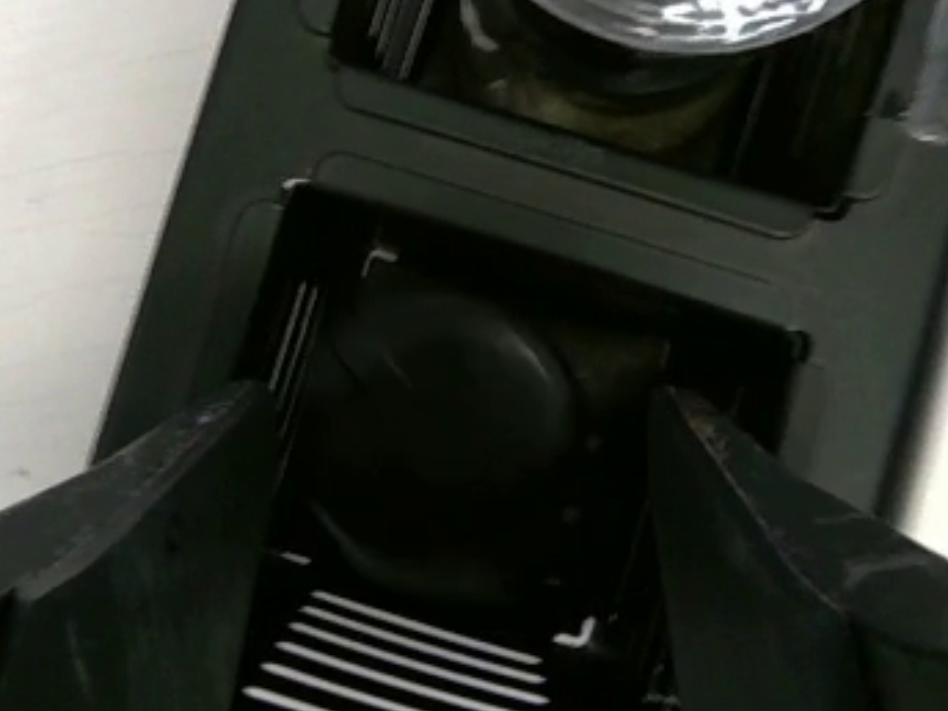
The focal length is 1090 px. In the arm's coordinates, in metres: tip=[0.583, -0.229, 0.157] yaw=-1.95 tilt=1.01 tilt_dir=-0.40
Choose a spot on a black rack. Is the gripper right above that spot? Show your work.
Black rack: pixel (254, 114)
Spot straight below the gripper: (455, 410)
Offset right in the picture ≈ -0.028 m
Offset up in the picture ≈ 0.041 m
Picture right, in the arm's axes = (cos(yaw), sin(yaw)) = (cos(-1.95), sin(-1.95)) = (-0.370, -0.929)
Picture up, in the arm's axes = (-sin(yaw), cos(yaw)) = (0.929, -0.370)
Move = offset right × picture right + offset up × picture up = -0.028 × (-0.370, -0.929) + 0.041 × (0.929, -0.370) = (0.048, 0.011) m
New position = tip + move = (0.583, -0.229) + (0.048, 0.011) = (0.631, -0.218) m
Distance to move = √(0.048² + 0.011²) = 0.049 m
Lined up (within 0.02 m)? 0.049 ≥ 0.02, so no
